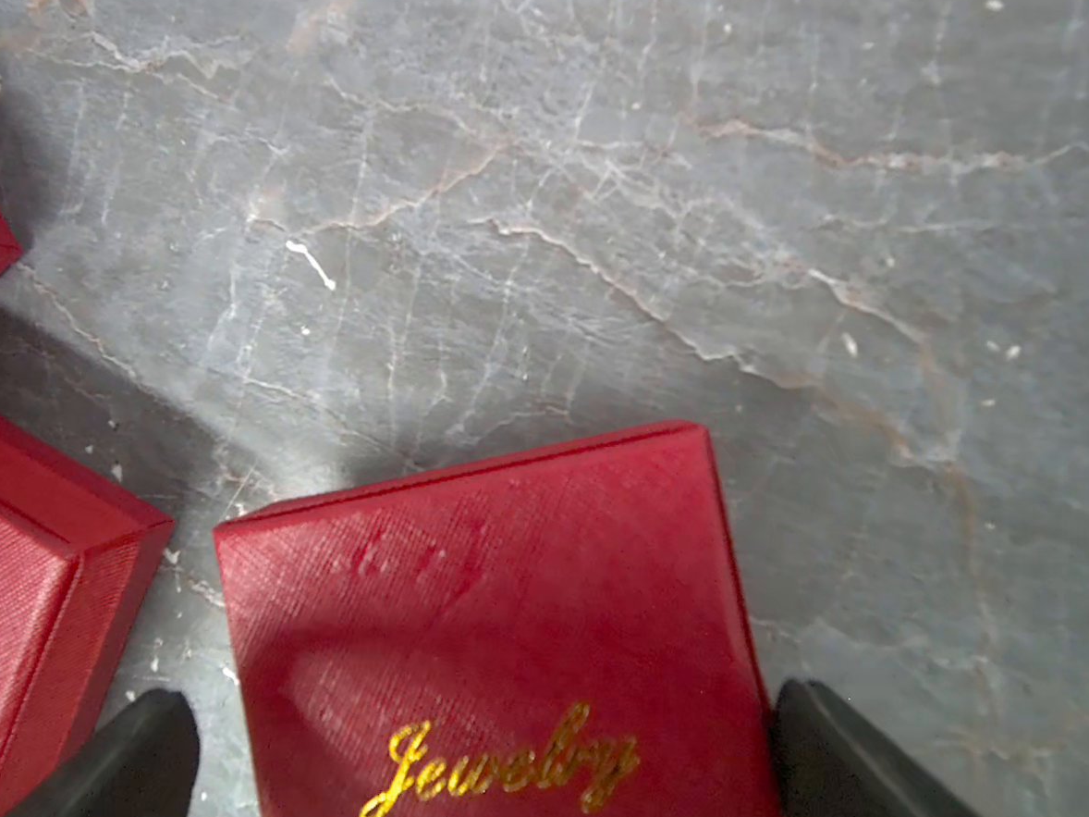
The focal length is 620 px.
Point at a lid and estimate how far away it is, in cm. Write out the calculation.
Position in the image: (477, 600)
Endpoints: (254, 766), (758, 666)
Size in the image = √((758 − 254)² + (766 − 666)²) = 514 px
True size ≈ 8.0 cm
Depth = focal length × true size / size in the image = 620 × 8.0 / 514 = 9.6 cm
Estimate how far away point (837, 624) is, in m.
0.121
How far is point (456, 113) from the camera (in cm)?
13.8
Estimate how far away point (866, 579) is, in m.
0.120
